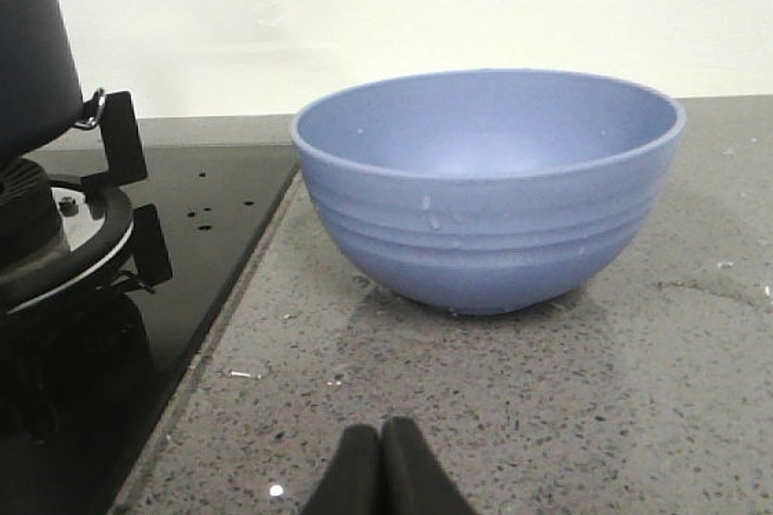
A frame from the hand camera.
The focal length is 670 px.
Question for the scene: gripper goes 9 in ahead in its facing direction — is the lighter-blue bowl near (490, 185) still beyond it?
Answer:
No.
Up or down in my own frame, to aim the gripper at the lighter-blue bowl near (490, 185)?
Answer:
Up.
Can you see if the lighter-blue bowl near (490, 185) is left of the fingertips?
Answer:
No.
